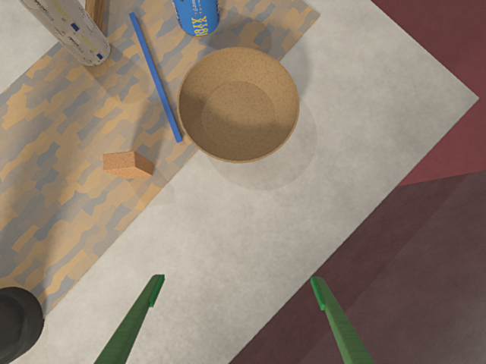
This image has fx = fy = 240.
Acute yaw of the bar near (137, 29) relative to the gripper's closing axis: 67 degrees
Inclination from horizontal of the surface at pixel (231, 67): 52 degrees
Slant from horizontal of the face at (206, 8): 90 degrees
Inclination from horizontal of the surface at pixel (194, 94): 52 degrees
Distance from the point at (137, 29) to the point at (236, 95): 18.5 cm
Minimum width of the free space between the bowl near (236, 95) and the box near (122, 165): 6.2 cm
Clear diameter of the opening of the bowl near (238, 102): 15.5 cm
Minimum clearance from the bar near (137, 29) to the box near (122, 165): 4.6 cm
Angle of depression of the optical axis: 82 degrees
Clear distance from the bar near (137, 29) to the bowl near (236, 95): 2.4 cm
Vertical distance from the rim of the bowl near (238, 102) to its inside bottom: 3.8 cm
